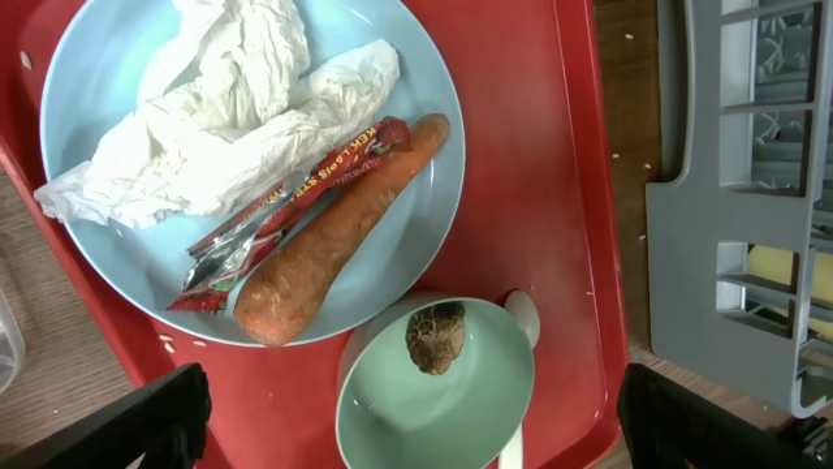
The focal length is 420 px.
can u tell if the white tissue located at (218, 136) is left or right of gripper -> left
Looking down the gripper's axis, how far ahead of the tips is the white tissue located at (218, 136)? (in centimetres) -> about 8.9 cm
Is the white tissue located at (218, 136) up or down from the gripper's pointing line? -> up
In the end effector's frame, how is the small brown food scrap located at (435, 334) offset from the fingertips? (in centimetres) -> right 1.0 cm, then down 8.1 cm, then forward 11.8 cm
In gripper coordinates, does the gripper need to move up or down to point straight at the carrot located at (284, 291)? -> down
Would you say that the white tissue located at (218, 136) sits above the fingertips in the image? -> yes
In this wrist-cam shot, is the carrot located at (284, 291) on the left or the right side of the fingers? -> left
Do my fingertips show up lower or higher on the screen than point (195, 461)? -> higher
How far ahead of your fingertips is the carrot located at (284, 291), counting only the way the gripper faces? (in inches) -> about 3.4 in
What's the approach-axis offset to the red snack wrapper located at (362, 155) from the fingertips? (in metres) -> about 0.099 m
